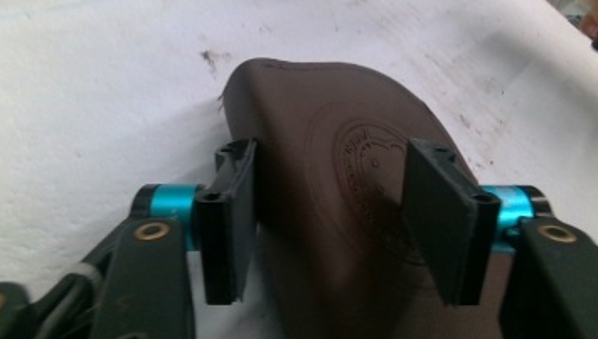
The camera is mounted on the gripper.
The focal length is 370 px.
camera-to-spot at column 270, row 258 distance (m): 0.096
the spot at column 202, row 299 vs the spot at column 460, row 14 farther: spot at column 460, row 14
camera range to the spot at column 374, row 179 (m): 0.109
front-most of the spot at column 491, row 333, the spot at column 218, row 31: spot at column 491, row 333
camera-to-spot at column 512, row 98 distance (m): 0.259
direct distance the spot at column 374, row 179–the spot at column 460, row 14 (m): 0.263
